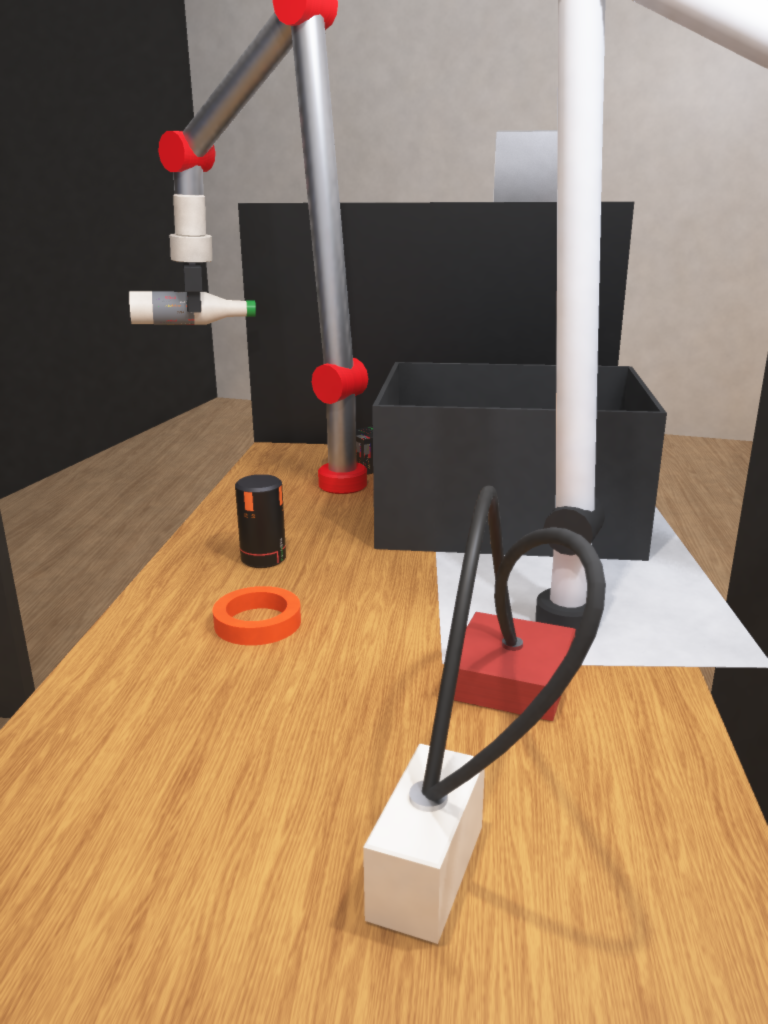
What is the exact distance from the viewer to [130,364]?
4.24m

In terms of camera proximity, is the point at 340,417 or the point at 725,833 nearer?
the point at 725,833

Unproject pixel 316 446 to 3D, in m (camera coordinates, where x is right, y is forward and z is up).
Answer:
(-0.140, 1.723, 0.136)

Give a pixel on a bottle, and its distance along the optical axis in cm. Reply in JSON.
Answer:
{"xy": [177, 308], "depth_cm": 154.5}

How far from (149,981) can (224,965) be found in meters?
0.05

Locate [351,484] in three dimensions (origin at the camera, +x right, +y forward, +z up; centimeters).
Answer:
(-5.7, 145.5, 4.8)

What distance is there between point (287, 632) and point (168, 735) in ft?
0.71

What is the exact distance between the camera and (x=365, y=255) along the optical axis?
1621mm

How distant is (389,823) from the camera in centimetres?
61.1

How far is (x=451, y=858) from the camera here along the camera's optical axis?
60.5cm

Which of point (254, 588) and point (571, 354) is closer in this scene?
point (571, 354)

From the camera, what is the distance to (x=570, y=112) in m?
0.81

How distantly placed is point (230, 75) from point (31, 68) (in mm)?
2618

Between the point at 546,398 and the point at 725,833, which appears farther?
the point at 546,398

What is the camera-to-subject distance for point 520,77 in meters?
3.94

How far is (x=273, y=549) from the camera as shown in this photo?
117.7 centimetres

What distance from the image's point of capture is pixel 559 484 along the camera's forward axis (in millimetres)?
954

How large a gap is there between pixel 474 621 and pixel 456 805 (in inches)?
13.40
